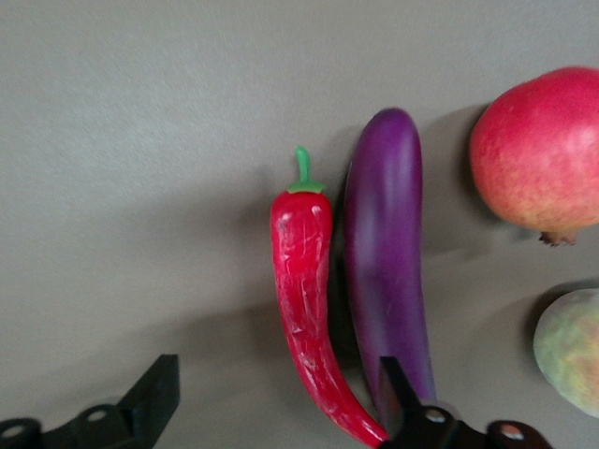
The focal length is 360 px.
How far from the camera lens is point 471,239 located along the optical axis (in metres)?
0.223

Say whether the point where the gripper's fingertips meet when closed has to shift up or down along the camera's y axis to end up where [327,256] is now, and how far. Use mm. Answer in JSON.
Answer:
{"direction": "up", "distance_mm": 48}

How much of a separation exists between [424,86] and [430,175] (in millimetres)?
50

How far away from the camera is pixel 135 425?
0.371ft

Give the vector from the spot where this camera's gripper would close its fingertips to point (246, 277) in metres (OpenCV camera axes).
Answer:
(-0.021, -0.035, 0.038)

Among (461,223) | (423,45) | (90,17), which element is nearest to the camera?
(90,17)

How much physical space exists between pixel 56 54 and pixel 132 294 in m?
0.121

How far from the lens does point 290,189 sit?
0.183 metres

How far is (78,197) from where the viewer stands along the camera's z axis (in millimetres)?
179

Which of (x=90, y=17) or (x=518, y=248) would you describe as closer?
(x=90, y=17)

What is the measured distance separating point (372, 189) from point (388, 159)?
0.016 metres

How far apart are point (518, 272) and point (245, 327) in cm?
17.6

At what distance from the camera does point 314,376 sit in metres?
0.192

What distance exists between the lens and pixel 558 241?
191 mm

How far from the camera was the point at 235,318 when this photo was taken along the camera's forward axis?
0.672ft

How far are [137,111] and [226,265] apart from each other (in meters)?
0.090

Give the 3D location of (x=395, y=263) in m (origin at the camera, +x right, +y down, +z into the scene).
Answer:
(0.045, 0.017, 0.177)

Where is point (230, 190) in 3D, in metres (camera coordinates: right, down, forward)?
(-0.038, -0.020, 0.193)

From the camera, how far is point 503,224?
226 mm

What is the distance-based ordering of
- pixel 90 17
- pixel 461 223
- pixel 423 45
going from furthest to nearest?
pixel 461 223, pixel 423 45, pixel 90 17

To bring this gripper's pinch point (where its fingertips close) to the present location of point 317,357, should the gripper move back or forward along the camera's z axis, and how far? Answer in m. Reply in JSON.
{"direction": "forward", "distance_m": 0.026}

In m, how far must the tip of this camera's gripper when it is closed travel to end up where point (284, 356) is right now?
0.052

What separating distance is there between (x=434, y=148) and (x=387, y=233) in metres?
0.070

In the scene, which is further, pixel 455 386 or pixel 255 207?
pixel 455 386

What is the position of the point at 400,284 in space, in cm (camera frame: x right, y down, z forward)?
(4.8, 2.8, 18.0)

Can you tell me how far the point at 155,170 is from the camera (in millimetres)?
184
